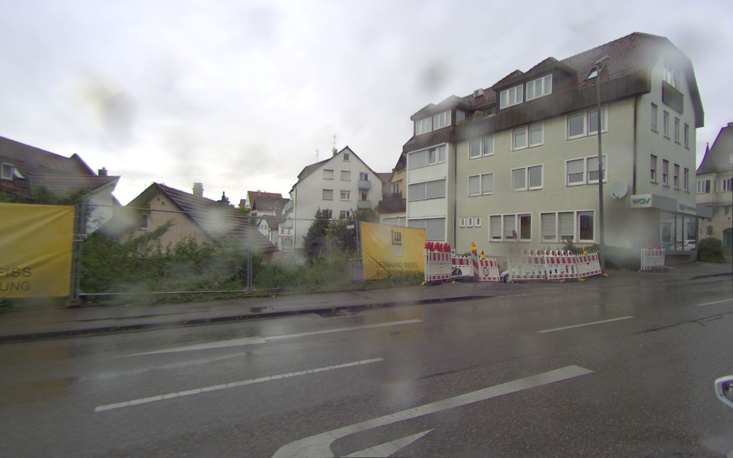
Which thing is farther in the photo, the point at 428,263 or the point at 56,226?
the point at 428,263

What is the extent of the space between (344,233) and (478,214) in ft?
60.2

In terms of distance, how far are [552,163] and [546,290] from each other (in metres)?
11.3

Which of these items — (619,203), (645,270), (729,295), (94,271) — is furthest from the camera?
(619,203)

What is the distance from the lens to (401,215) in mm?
35578

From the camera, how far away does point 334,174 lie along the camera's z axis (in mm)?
52812

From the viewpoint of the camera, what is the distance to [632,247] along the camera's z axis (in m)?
20.0

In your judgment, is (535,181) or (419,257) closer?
(419,257)

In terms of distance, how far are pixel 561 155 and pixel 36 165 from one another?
38.1 metres

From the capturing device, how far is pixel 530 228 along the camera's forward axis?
2479 cm

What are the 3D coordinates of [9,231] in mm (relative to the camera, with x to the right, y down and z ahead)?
(-6871, -4, 7177)

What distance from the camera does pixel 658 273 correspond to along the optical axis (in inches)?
663

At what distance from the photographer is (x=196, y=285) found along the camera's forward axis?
9253mm

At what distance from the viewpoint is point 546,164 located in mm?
24011

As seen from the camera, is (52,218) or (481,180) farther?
(481,180)

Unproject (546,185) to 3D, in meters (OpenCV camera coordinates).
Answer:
(11.29, -2.82, 23.99)

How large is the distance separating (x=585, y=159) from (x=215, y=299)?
2187cm

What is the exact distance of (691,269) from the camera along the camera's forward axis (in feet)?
60.7

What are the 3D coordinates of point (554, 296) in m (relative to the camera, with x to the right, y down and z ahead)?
(7.77, 2.62, 15.75)

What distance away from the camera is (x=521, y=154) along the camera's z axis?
2540cm

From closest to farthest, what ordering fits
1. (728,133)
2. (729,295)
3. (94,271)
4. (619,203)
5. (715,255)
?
(94,271) < (729,295) < (619,203) < (715,255) < (728,133)

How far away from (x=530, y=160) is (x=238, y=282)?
21.3 metres

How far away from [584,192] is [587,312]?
675cm
